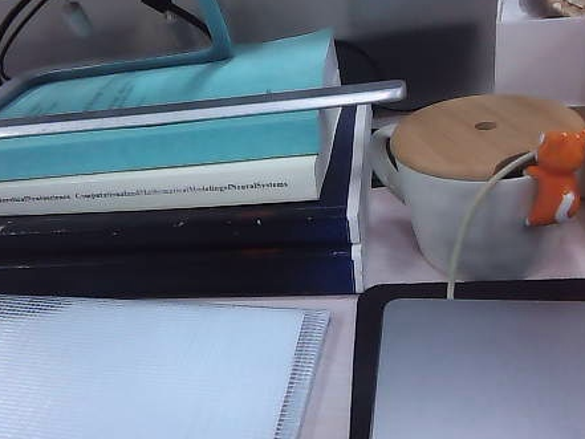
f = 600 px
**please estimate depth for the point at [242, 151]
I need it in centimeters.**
~37.4cm

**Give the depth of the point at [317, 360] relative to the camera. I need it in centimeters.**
~31.4cm

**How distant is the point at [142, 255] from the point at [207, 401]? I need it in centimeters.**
~11.7cm

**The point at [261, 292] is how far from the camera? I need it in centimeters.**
~36.8cm

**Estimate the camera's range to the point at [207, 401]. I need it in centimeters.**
~30.0cm

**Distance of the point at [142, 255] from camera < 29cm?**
no

